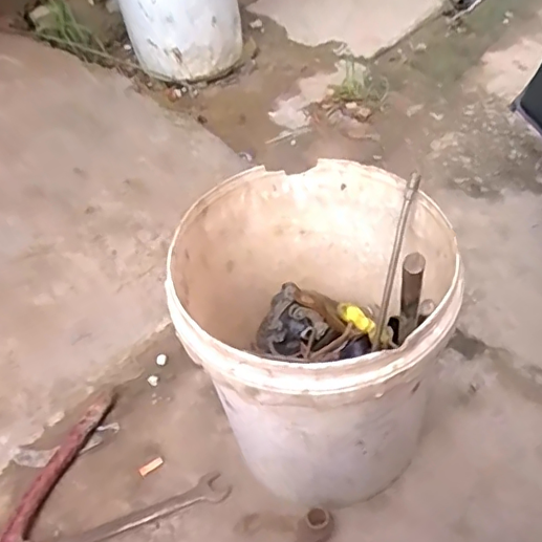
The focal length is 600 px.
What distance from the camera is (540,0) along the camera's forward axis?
1.784 m

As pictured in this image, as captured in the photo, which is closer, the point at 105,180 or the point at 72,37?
the point at 105,180

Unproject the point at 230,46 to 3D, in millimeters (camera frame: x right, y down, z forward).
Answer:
(-100, -565, 1569)

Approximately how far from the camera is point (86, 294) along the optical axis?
1.022 meters

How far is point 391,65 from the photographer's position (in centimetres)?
160.4

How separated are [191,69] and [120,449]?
1019 millimetres

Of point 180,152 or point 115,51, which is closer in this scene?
point 180,152

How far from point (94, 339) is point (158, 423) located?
0.176m

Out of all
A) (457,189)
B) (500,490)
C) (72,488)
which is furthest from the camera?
(457,189)

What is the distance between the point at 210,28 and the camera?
151.2 cm

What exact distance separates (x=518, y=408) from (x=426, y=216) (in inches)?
15.03

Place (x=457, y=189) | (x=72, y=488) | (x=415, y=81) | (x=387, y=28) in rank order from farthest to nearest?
1. (x=387, y=28)
2. (x=415, y=81)
3. (x=457, y=189)
4. (x=72, y=488)

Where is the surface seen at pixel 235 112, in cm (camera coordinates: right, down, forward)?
(-8.5, -38.6, 150.7)

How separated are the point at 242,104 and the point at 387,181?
903 mm

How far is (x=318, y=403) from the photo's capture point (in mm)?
542

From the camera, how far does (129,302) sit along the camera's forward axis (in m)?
1.030

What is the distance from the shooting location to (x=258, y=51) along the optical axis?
1.662m

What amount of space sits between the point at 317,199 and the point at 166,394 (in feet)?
1.334

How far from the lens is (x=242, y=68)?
64.15 inches

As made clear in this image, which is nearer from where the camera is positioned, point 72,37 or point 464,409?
point 464,409

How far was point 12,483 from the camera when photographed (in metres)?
0.851

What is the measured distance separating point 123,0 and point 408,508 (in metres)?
1.241

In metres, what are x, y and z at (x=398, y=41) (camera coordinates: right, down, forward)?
(0.371, -0.661, 1.752)
